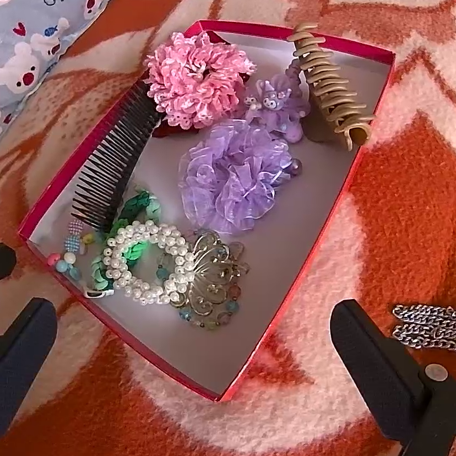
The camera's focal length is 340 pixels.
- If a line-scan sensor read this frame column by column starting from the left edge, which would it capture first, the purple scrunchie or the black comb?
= the black comb
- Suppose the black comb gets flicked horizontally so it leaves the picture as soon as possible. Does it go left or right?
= left
